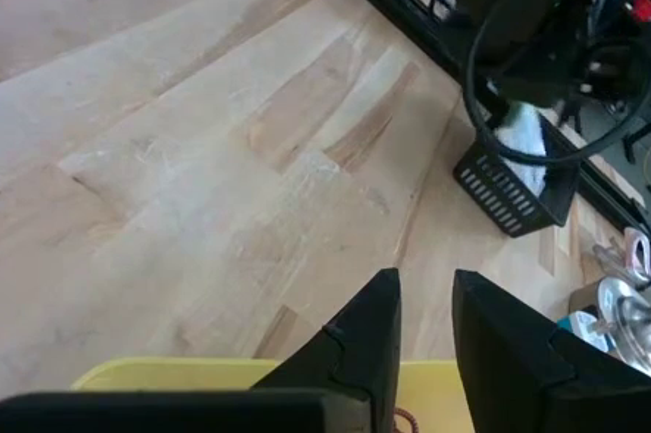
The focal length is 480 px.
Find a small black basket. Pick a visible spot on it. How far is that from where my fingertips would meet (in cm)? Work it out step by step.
Where the fingertips would meet: pixel (437, 295), depth ≈ 10.9 cm
Small black basket: pixel (525, 213), depth ≈ 43.7 cm
Forward = object depth - fingertip depth = 43.7 - 10.9 = 32.8 cm
Right of the fingertips ≈ 11.3 cm
Down from the fingertips ≈ -1.9 cm
Total distance = √(forward² + right² + down²) = √(32.8² + 11.3² + (-1.9)²) = 34.7 cm
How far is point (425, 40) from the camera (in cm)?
57.1
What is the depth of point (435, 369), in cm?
22.0
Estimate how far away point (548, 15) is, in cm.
28.9
